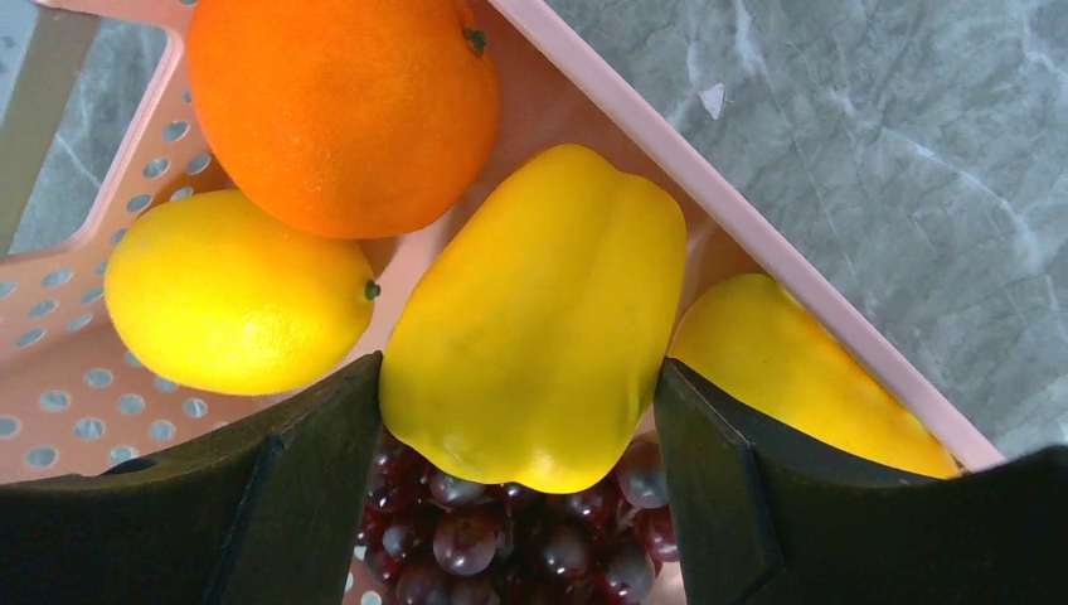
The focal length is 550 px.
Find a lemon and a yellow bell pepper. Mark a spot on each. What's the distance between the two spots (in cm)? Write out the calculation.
Lemon: at (238, 295), depth ≈ 15.3 cm
Yellow bell pepper: at (528, 347), depth ≈ 11.7 cm
Difference across the image ≈ 8.3 cm
Depth difference = 15.3 - 11.7 = 3.6 cm
Distance = √(difference across the image² + depth difference²) = √(8.3² + 3.6²) = 9.0 cm
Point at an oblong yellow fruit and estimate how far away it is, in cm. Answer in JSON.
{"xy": [755, 343], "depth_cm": 14.7}
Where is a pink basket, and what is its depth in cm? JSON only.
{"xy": [95, 412], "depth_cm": 19.2}
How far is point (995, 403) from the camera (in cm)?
18.0
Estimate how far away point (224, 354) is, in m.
0.16
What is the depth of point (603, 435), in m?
0.09
